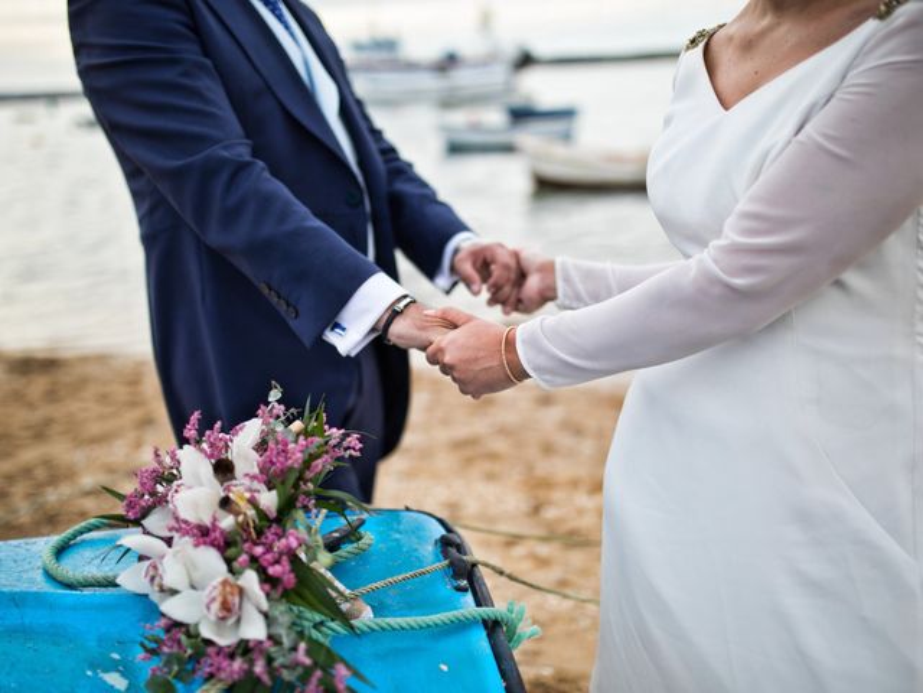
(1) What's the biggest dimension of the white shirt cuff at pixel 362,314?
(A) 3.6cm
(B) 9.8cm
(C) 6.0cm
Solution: B
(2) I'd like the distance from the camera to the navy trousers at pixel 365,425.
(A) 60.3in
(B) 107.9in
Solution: A
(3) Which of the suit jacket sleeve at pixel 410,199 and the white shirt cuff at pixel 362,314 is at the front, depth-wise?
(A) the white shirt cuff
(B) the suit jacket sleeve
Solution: A
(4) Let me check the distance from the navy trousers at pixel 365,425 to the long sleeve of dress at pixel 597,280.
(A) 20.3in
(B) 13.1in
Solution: B
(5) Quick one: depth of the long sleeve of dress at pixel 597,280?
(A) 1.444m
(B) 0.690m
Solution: A
